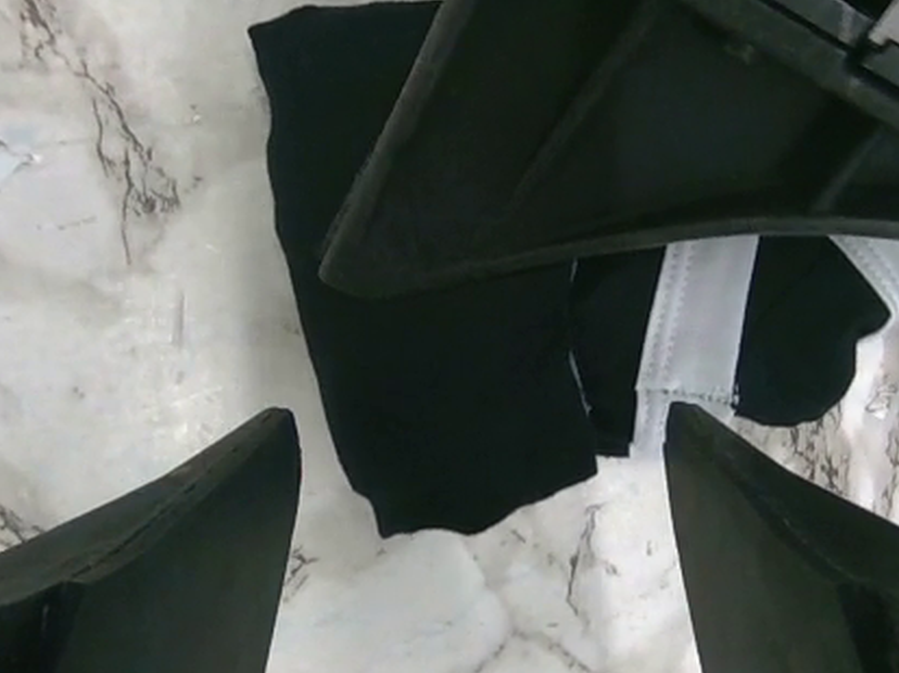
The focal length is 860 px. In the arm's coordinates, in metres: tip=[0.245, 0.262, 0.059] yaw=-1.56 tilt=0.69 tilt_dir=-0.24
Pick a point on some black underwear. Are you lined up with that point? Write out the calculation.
Black underwear: at (446, 372)
Going straight down, the gripper lands at: (455, 377)
Error right in the picture ~ -0.002 m
Error up in the picture ~ 0.001 m
Picture right, in the arm's axes = (cos(yaw), sin(yaw)) = (cos(-1.56), sin(-1.56)) = (0.011, -1.000)
Picture up, in the arm's axes = (-sin(yaw), cos(yaw)) = (1.000, 0.011)
Move = error right * picture right + error up * picture up = -0.002 * (0.011, -1.000) + 0.001 * (1.000, 0.011) = (0.001, 0.002) m
Target = tip + move = (0.245, 0.262) + (0.001, 0.002) = (0.246, 0.264) m
Distance to move = sqrt(0.001**2 + 0.002**2) = 0.002 m
Lined up (within 0.02 m)? 0.002 < 0.02, so yes
